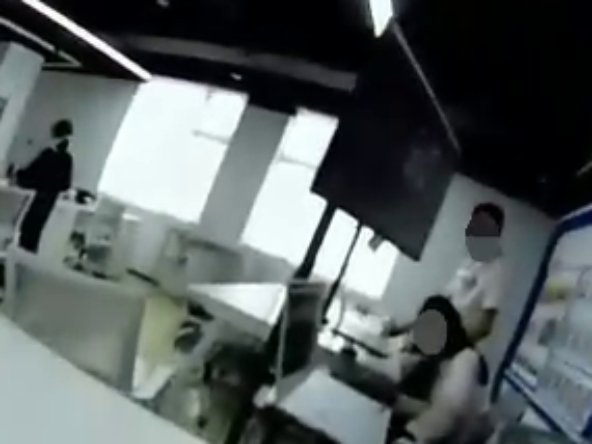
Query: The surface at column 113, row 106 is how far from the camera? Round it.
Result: Roughly 5.28 m.
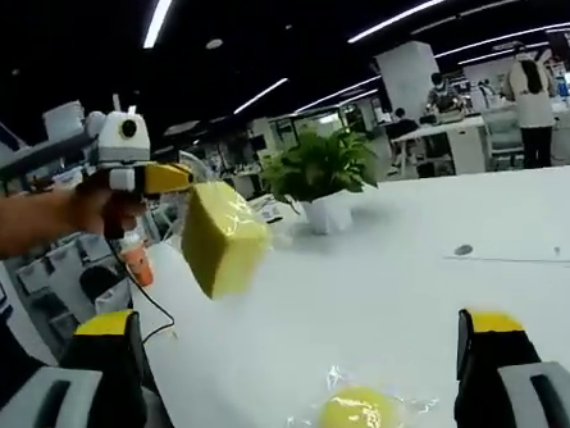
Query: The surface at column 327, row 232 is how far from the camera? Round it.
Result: Roughly 0.85 m.
